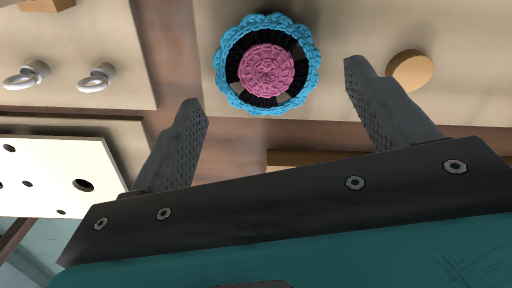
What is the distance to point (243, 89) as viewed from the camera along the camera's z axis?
0.648 ft

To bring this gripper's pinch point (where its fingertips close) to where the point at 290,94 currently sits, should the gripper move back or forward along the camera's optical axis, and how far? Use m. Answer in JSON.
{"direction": "forward", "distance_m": 0.031}

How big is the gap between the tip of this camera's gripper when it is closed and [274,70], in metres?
0.028

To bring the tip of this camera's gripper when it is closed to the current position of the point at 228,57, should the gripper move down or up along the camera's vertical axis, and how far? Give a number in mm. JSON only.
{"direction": "up", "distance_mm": 27}

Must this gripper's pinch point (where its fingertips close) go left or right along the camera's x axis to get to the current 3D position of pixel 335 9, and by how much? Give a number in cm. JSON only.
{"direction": "right", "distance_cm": 4.3}

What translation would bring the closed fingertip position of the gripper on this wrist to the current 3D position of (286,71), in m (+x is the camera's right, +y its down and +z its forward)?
(0.012, -0.019, 0.020)

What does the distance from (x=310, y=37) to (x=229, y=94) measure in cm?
6.6

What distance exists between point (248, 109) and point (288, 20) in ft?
0.222

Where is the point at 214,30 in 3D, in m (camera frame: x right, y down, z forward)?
(-0.028, -0.077, 0.169)

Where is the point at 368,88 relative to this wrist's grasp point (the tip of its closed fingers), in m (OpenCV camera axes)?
(0.040, 0.007, -0.042)

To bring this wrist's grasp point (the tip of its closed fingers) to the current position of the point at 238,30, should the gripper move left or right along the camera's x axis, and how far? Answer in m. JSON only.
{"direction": "left", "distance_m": 0.019}

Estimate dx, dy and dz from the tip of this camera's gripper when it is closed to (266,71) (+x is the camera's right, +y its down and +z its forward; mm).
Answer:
(-1, -19, 21)

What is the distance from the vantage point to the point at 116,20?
0.166 meters

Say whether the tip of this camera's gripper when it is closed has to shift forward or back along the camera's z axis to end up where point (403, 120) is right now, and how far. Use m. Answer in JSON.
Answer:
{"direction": "back", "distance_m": 0.064}

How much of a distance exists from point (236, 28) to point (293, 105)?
0.067 meters

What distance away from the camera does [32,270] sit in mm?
2137

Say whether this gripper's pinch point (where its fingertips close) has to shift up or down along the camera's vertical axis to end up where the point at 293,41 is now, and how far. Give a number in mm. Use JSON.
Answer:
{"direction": "up", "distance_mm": 34}

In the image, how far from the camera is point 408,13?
16.0 cm

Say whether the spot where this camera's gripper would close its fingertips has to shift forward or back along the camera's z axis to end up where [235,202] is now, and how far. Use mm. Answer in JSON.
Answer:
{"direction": "back", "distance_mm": 85}

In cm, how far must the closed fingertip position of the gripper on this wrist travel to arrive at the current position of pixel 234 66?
3.6
